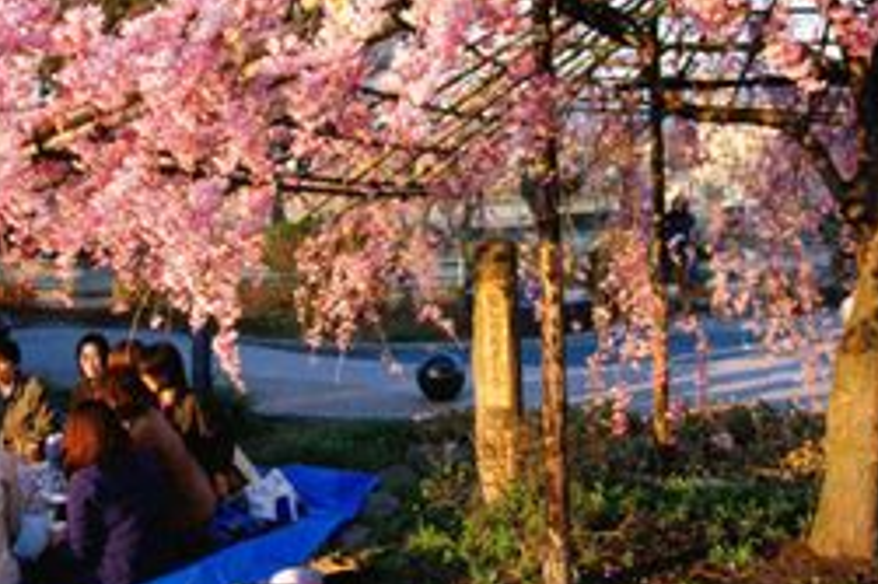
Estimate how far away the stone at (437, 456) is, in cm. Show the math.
Opposite edges: (412, 461), (469, 451)
Physical span ≈ 34.4 cm
Span in the image = √((469 − 412)² + (461 − 451)²) = 58 px
Focal length ≈ 1140 px
Distance = focal length × physical span ÷ span in the image = 1140 × 34.4 ÷ 58 = 676.1 cm
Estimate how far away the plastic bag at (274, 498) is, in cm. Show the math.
Opposite edges: (243, 495), (299, 495)
Physical span ≈ 26.7 cm
Span in the image = 299 − 243 = 56 px
Distance = focal length × physical span ÷ span in the image = 1140 × 26.7 ÷ 56 = 543.5 cm
